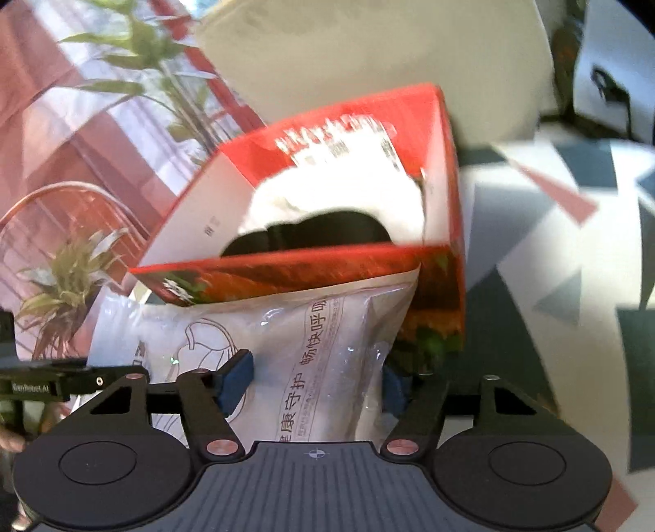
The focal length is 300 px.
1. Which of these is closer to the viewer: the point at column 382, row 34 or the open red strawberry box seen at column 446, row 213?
The open red strawberry box seen at column 446, row 213
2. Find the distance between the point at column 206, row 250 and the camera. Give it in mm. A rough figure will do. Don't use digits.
Three hundred seventy-two millimetres
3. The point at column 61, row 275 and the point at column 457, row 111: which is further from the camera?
The point at column 61, row 275
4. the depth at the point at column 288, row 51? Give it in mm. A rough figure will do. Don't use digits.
Two hundred eighty-five millimetres
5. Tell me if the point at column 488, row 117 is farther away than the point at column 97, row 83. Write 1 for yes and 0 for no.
0
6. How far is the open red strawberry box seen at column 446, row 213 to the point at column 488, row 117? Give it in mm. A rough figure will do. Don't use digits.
Three hundred thirteen millimetres
